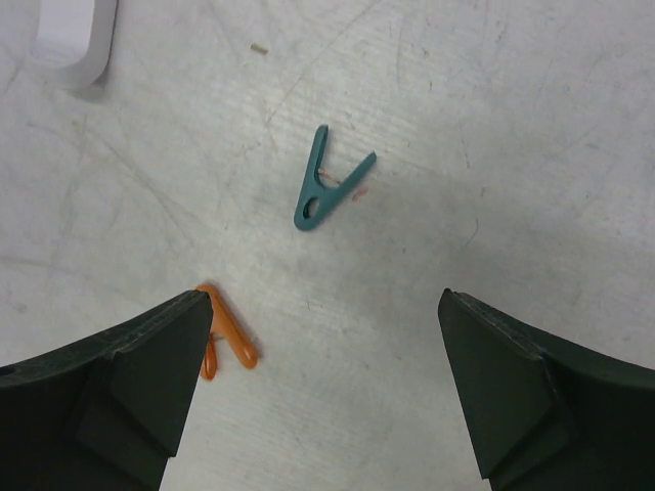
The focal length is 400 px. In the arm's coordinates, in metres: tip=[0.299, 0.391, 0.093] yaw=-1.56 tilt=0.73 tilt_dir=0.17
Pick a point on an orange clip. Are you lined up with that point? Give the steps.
Orange clip: pixel (226, 326)
Where the gripper would land if lowered straight down: (339, 253)
Error right in the picture: about -0.064 m
Error up in the picture: about -0.044 m
Picture right, in the arm's axes = (cos(yaw), sin(yaw)) = (cos(-1.56), sin(-1.56)) = (0.011, -1.000)
Picture up, in the arm's axes = (-sin(yaw), cos(yaw)) = (1.000, 0.011)
Move = error right * picture right + error up * picture up = -0.064 * (0.011, -1.000) + (-0.044) * (1.000, 0.011) = (-0.045, 0.064) m
Target = tip + move = (0.299, 0.391) + (-0.045, 0.064) = (0.254, 0.455) m
Distance to move = sqrt((-0.045)^2 + 0.064^2) = 0.078 m
Lined up (within 0.02 m)? 0.078 >= 0.02, so no
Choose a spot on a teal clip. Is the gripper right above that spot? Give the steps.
Teal clip: pixel (312, 191)
Where the gripper would land if lowered straight down: (339, 253)
Error right in the picture: about -0.016 m
Error up in the picture: about 0.035 m
Picture right, in the arm's axes = (cos(yaw), sin(yaw)) = (cos(-1.56), sin(-1.56)) = (0.011, -1.000)
Picture up, in the arm's axes = (-sin(yaw), cos(yaw)) = (1.000, 0.011)
Move = error right * picture right + error up * picture up = -0.016 * (0.011, -1.000) + 0.035 * (1.000, 0.011) = (0.035, 0.016) m
Target = tip + move = (0.299, 0.391) + (0.035, 0.016) = (0.334, 0.407) m
Distance to move = sqrt(0.035^2 + 0.016^2) = 0.038 m
Lined up (within 0.02 m)? 0.038 >= 0.02, so no
